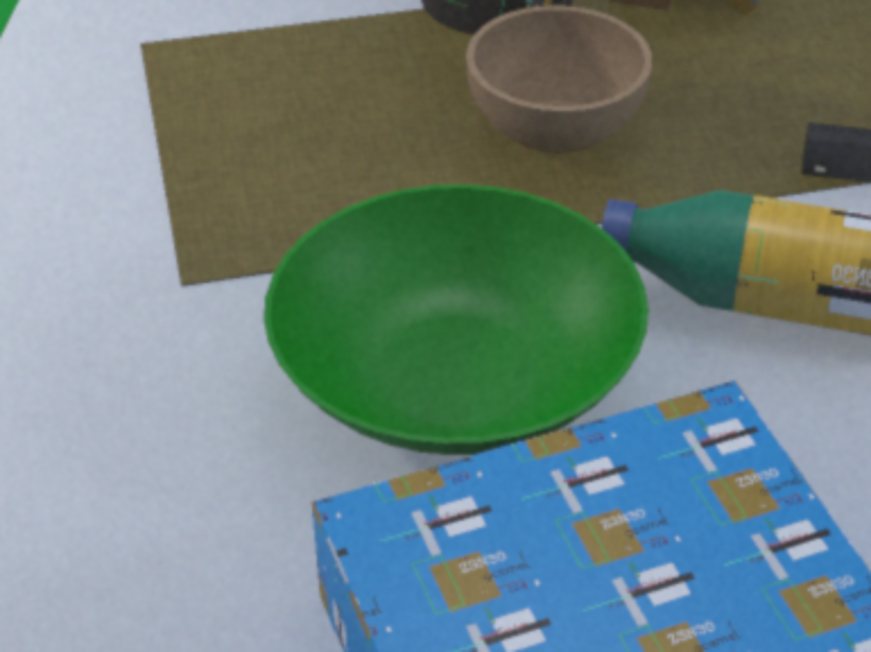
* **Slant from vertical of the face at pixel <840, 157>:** 0°
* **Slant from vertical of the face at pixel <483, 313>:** 85°
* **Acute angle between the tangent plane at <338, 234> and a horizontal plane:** 61°
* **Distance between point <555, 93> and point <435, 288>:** 7 in
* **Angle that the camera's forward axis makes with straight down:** 47°
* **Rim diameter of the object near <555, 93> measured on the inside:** 3 in
